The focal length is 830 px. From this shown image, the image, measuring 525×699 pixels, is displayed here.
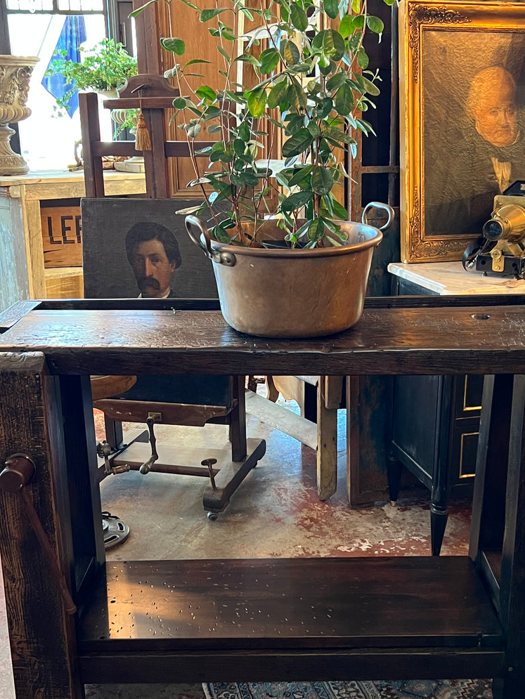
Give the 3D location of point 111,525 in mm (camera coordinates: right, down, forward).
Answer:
(-529, 615, 2915)

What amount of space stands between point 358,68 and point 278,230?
1083 mm

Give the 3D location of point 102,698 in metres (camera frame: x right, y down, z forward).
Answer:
(-0.40, 0.88, 2.07)

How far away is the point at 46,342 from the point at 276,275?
52 cm

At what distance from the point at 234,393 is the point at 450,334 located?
56.4 inches

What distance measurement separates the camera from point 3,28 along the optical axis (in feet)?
23.2

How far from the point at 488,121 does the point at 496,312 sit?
3.66ft

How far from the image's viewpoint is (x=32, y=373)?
171 centimetres

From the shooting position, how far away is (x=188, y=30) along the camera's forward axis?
4.15m

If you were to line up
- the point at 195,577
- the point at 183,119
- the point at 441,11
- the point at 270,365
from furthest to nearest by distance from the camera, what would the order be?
1. the point at 183,119
2. the point at 441,11
3. the point at 195,577
4. the point at 270,365

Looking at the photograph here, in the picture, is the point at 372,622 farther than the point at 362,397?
No

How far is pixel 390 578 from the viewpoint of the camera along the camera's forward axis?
2135 mm

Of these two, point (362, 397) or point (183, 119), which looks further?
point (183, 119)

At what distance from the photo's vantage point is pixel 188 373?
5.69ft

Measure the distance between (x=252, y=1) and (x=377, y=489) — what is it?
2330 millimetres

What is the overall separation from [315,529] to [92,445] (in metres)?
1.01

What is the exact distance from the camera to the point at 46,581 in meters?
1.80

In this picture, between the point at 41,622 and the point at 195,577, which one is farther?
the point at 195,577

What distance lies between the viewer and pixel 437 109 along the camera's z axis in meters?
2.81

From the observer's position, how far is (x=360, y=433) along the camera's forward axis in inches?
119

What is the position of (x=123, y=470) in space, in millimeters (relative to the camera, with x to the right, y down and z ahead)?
(-530, 461, 3178)

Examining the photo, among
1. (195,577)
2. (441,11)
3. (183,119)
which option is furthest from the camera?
(183,119)

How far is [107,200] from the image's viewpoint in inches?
126
